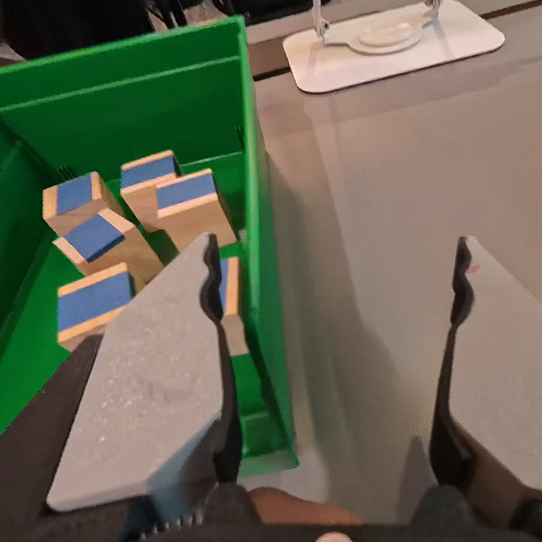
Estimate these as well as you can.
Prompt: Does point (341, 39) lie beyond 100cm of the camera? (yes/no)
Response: no

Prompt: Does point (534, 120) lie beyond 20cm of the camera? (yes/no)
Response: yes

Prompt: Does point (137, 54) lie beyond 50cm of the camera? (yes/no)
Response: no

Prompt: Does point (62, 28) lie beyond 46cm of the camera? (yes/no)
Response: yes

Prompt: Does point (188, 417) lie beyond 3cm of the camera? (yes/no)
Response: yes

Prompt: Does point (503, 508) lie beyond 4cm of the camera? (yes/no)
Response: yes

